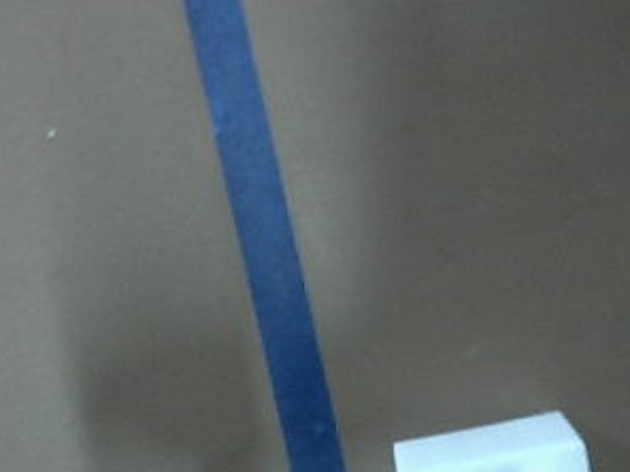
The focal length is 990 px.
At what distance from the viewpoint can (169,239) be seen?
0.180m

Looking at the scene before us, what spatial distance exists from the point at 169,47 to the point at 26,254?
0.045m

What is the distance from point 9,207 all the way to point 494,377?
0.092 metres

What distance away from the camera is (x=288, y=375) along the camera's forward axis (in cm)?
18.0

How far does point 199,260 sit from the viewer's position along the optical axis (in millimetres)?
180

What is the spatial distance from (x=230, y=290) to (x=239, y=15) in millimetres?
48

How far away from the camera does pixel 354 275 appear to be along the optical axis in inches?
7.01

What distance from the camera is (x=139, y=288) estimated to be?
181mm

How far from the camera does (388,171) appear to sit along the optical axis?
17.6cm

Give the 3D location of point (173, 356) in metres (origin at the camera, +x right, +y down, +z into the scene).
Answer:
(-0.026, 0.022, 0.182)

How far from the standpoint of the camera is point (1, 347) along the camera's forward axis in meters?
0.184

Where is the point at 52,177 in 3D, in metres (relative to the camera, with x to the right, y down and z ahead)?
(-0.046, -0.010, 0.180)

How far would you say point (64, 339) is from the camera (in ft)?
0.600

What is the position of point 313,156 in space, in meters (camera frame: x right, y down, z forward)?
(0.000, -0.014, 0.176)

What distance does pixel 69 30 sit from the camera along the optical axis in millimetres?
178

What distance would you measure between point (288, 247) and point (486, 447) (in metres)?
0.050

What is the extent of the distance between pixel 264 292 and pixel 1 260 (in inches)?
1.87
